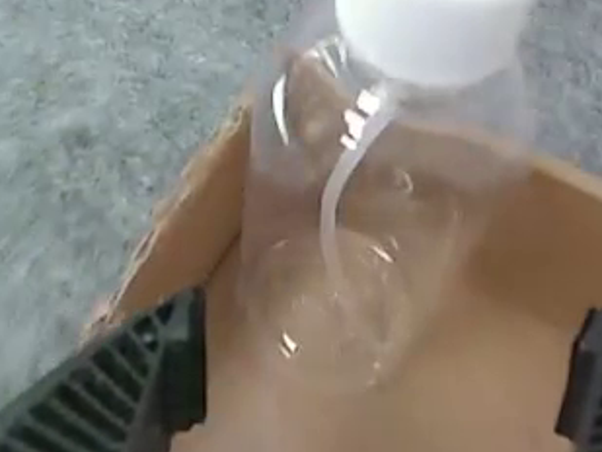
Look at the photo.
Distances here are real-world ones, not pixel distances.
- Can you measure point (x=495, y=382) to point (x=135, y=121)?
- 153 mm
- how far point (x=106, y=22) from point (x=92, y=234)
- 92 mm
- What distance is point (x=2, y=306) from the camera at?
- 277 mm
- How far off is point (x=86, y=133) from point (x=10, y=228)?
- 44 mm
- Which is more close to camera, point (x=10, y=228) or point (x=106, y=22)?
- point (x=10, y=228)
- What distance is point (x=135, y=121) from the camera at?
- 317 mm
